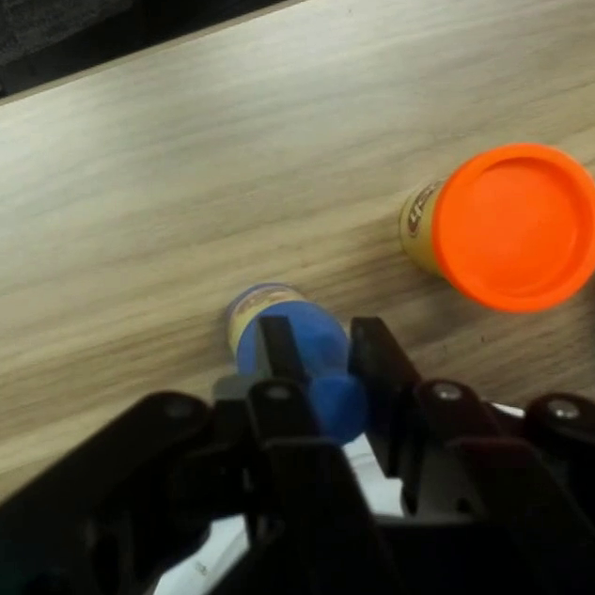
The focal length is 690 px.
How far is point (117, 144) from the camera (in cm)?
25.3
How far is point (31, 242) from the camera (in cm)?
25.3
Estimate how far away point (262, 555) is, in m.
0.089
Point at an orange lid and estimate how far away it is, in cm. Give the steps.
Pixel: (520, 227)
Opposite edges: (518, 144), (518, 311)
Apparent span = 311 - 144 = 167 px
Physical span ≈ 5.0 cm
Distance from the camera = focal length · physical span / apparent span = 690 · 5.0 / 167 = 20.7 cm
